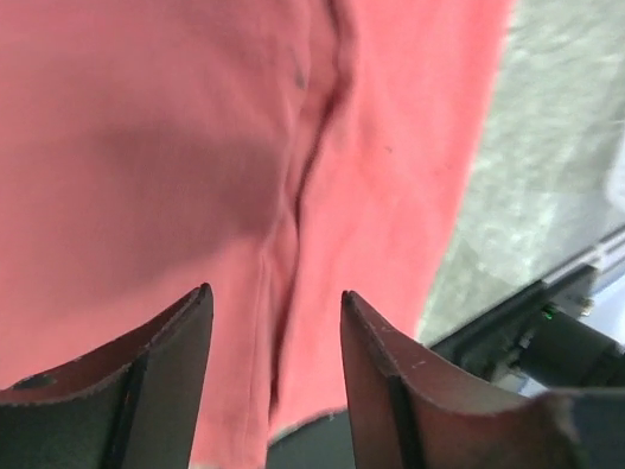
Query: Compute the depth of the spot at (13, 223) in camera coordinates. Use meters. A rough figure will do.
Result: 0.14 meters
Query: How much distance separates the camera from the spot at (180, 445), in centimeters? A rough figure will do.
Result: 11 centimeters
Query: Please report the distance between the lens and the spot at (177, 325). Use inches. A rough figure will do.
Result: 4 inches
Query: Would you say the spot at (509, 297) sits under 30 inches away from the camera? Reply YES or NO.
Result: YES
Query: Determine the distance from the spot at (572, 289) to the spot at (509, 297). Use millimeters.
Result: 95 millimeters
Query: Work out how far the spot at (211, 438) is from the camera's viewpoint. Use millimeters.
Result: 234 millimeters
